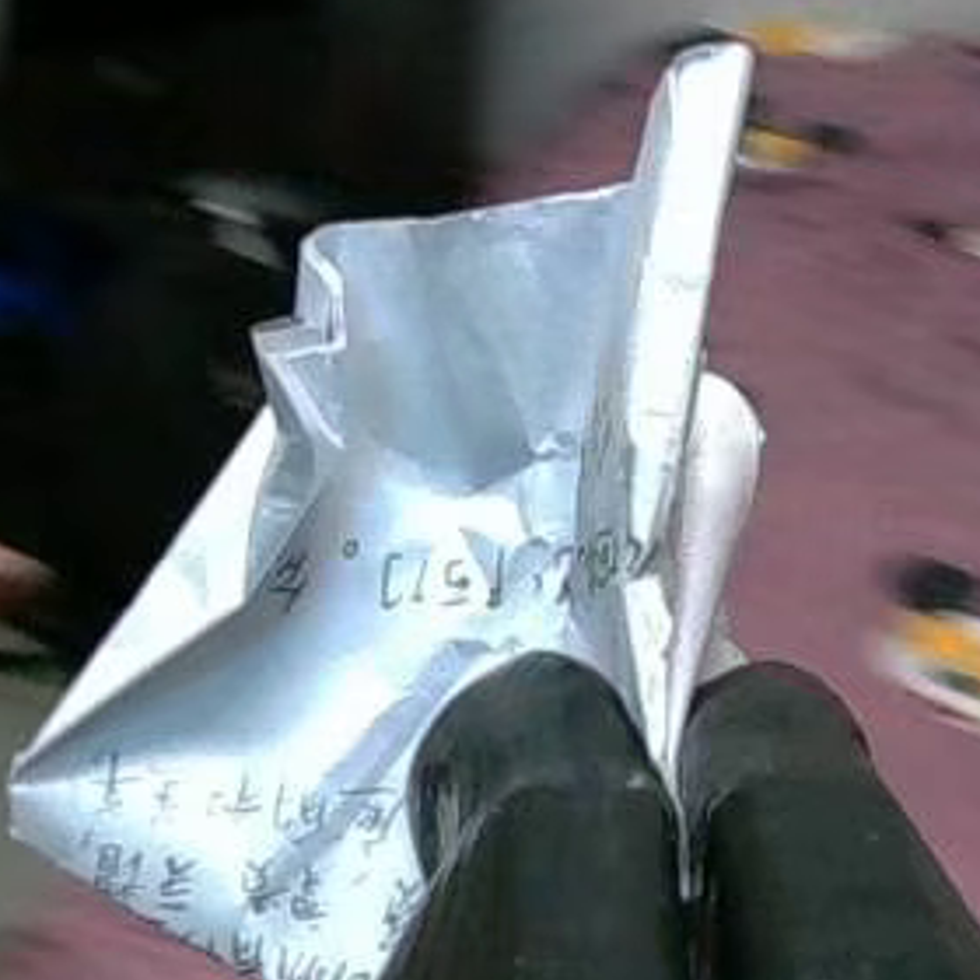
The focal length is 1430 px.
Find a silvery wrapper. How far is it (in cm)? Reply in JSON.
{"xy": [442, 502], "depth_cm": 12.9}
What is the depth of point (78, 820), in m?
0.13
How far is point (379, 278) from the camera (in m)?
0.13
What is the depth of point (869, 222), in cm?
101.2
